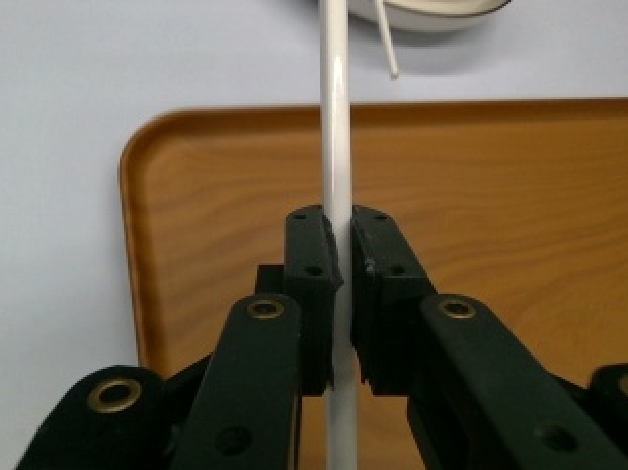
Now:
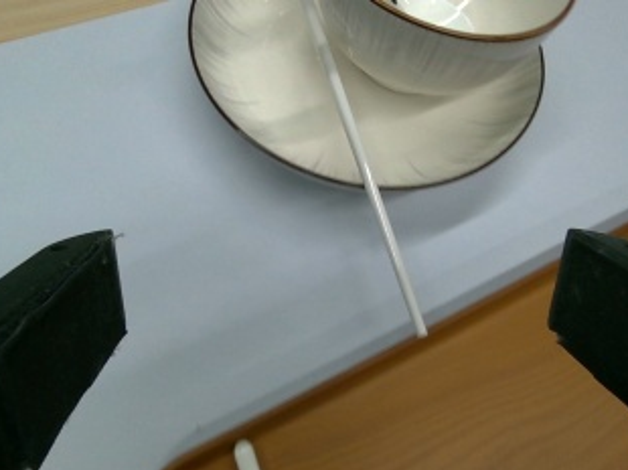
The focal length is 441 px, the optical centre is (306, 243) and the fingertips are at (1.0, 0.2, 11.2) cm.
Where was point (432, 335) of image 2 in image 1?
[411, 112]
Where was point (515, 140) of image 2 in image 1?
[492, 11]
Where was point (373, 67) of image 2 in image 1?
out of view
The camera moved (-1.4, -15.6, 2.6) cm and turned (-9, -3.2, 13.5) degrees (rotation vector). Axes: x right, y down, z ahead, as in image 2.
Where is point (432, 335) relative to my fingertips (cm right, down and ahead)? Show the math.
Match in image 1: (411, 112)
Lens distortion: small
With the camera's turn undone = (411, 112) rotated by (9, 3.2, -13.5) degrees = (400, 4)
Disparity in y = 4 - 335 = -331 px
Pixels from centre = 4 - 243 = -239 px
Depth = (focal length × move down - pixels from centre × move ahead) / disparity = (441 × (-15.6) - (-239) × 2.6) / (-331) = (-6879.6 - (-621.4)) / (-331) = -6258.2 / (-331) = 18.9 cm
Right of the camera = (x - centre x) × depth / focal length = (432 - 306) × 18.9 / 441 = 5.4 cm
Down from the camera = (y - centre y) × depth / focal length = (335 - 243) × 18.9 / 441 = 3.9 cm
Offset = (right, down, depth) - fingertips = (5.4, 3.9, 18.9) - (1.0, 0.2, 11.2) = (4.4, 3.7, 7.7) cm
If I closed now, would that point be between the fingertips? no
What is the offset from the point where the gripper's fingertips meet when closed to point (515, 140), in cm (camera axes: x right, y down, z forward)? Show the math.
Match in image 1: (492, 11)
Lens distortion: small
With the camera's turn undone = (492, 11) rotated by (9, 3.2, -13.5) degrees = (468, -140)
Disparity in y = -140 - 140 = -280 px
Pixels from centre = -140 - 243 = -383 px
Depth = (focal length × move down - pixels from centre × move ahead) / disparity = (441 × (-15.6) - (-383) × 2.6) / (-280) = (-6879.6 - (-995.8)) / (-280) = -5883.8 / (-280) = 21.0 cm
Right of the camera = (x - centre x) × depth / focal length = (515 - 306) × 21.0 / 441 = 10.0 cm
Down from the camera = (y - centre y) × depth / focal length = (140 - 243) × 21.0 / 441 = -4.9 cm
Offset = (right, down, depth) - fingertips = (10.0, -4.9, 21.0) - (1.0, 0.2, 11.2) = (9.0, -5.1, 9.8) cm
If I closed now, would that point be between the fingertips? no
